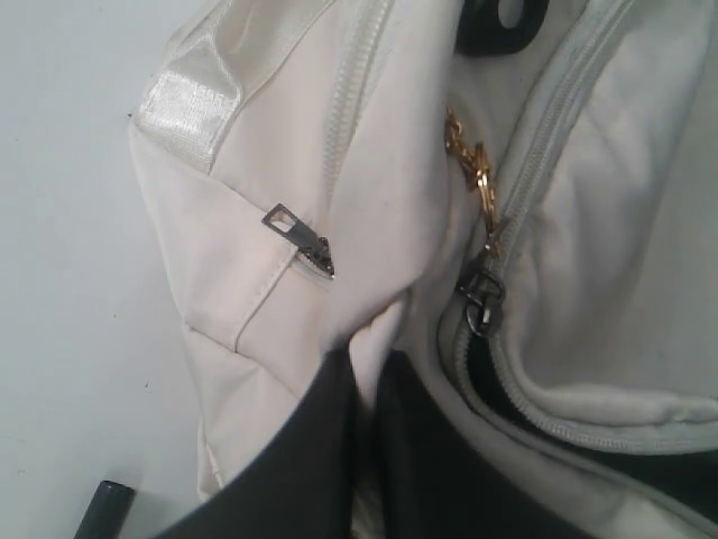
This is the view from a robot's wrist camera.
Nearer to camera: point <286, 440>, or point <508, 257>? point <286, 440>
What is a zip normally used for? It is used to open and close an opening in things like bags or clothing.
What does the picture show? A close-up of a pale fabric item with zips and a small gold-coloured chain, lying on a white surface, with dark gripper fingers at the bottom.
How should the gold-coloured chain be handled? Gently, without tugging it.
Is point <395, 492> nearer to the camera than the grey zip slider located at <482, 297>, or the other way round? point <395, 492>
